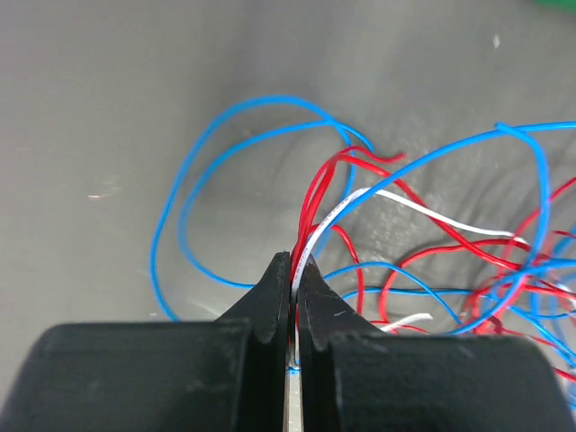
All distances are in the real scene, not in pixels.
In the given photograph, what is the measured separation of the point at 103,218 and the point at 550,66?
8.41 inches

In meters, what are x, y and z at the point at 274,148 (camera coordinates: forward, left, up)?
(0.160, 0.008, 0.031)

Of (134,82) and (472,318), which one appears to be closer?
(134,82)

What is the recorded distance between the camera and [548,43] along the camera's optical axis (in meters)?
0.145

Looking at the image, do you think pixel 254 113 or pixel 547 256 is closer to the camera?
pixel 254 113

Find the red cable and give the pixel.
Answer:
(342, 157)

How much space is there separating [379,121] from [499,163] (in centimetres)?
6.2

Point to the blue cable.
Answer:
(271, 101)

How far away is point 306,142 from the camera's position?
0.521 ft

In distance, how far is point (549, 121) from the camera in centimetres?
15.8

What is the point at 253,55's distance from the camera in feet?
0.474

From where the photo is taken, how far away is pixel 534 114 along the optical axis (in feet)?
0.513

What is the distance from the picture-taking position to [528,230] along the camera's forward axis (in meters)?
0.178

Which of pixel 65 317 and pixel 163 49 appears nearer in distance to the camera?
pixel 163 49

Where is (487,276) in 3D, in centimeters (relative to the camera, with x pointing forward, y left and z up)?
(18.9, -10.5, -3.3)

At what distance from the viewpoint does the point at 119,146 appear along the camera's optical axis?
157 mm

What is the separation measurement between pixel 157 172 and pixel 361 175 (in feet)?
0.312

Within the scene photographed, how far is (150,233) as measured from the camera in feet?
0.572

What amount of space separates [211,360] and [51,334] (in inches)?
0.66
